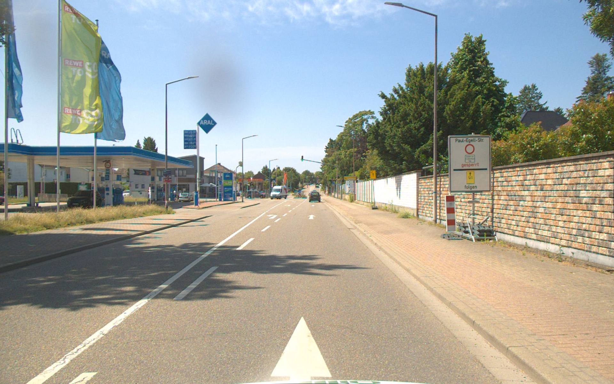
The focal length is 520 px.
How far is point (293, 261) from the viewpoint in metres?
11.1

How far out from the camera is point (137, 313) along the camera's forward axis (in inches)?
255

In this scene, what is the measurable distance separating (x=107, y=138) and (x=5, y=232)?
11465mm

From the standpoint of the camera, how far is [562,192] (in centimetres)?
1115

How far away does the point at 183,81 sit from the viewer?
115 feet

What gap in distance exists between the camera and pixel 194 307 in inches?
265

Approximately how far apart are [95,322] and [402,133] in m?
24.4

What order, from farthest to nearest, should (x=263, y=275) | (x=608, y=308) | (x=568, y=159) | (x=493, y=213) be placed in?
1. (x=493, y=213)
2. (x=568, y=159)
3. (x=263, y=275)
4. (x=608, y=308)

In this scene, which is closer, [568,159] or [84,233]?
[568,159]

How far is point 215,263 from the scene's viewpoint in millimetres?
10795

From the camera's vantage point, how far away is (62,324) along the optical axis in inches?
234

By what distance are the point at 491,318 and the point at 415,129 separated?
24555 millimetres

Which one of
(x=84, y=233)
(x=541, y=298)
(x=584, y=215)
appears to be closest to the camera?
(x=541, y=298)

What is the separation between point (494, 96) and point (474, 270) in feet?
91.4

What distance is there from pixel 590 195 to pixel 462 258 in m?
2.75

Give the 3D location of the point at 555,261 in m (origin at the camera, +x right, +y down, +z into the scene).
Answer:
(4.79, 1.36, 10.13)

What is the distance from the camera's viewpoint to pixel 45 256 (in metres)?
12.1

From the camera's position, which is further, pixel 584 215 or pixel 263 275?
pixel 584 215

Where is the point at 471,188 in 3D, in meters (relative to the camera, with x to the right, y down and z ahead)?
(4.70, -0.01, 15.25)

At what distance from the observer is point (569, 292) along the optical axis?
716cm

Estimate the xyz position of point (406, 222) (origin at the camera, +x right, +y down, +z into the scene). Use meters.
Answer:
(4.16, 1.43, 22.77)

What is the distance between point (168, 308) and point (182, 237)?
37.3 feet

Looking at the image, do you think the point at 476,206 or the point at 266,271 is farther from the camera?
the point at 476,206
